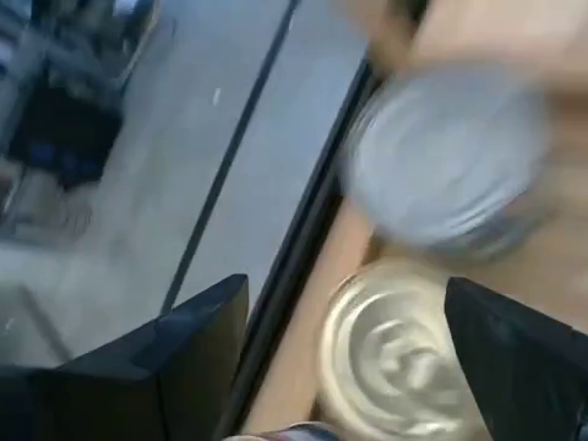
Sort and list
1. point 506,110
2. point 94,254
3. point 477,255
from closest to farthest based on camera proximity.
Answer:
point 506,110, point 477,255, point 94,254

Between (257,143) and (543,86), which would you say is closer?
(543,86)

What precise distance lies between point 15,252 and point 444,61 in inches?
128.96

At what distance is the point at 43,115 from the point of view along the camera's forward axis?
2.050 metres

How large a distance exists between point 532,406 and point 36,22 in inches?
114.35

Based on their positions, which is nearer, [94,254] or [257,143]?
[257,143]

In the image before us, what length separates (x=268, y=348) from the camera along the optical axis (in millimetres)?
262

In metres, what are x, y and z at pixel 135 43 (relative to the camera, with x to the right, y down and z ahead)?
(-0.977, -1.093, 2.488)

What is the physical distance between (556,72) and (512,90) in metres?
0.055

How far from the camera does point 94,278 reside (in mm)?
2080

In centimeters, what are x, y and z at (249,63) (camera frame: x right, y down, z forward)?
(-19.7, -69.8, 177.1)

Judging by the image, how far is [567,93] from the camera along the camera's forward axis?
7.49 inches

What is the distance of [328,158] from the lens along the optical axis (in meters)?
0.263

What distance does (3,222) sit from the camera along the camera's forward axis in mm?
2343

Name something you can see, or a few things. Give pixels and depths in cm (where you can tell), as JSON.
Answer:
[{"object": "golden-topped can", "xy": [393, 355]}, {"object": "grey-topped can", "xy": [448, 159], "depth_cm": 15.9}]

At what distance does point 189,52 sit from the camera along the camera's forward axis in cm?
210.8

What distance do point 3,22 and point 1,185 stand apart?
86.9 cm

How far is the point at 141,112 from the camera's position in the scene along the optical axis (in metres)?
2.252
